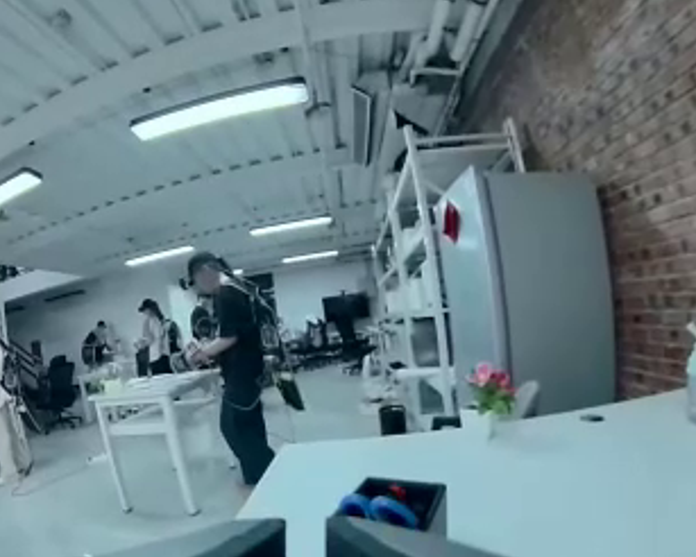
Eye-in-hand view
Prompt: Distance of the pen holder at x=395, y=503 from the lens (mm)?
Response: Approximately 232 mm.

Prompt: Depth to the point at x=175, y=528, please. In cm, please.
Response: Approximately 142.7 cm.

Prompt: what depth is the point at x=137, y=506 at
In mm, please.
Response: Approximately 1666 mm.

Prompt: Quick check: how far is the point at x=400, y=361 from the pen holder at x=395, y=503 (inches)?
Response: Approximately 122.4 in.

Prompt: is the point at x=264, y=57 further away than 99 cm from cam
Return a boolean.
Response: True

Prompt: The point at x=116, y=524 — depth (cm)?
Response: Approximately 143.4 cm.

